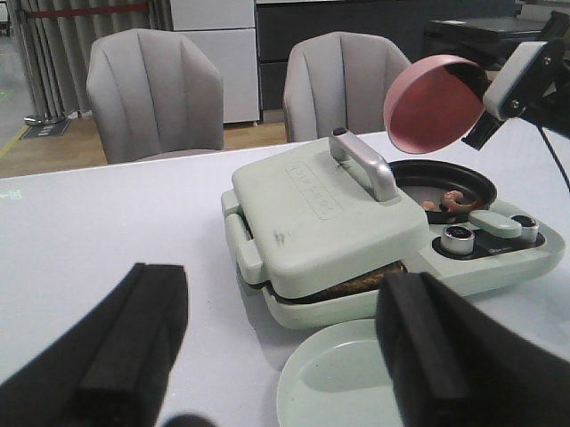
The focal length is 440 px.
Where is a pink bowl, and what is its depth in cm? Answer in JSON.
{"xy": [430, 107], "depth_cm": 54.5}
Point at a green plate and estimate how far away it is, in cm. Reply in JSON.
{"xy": [335, 382], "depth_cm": 39.8}
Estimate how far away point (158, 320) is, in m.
0.084
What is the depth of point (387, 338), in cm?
10.1
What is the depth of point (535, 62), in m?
0.391
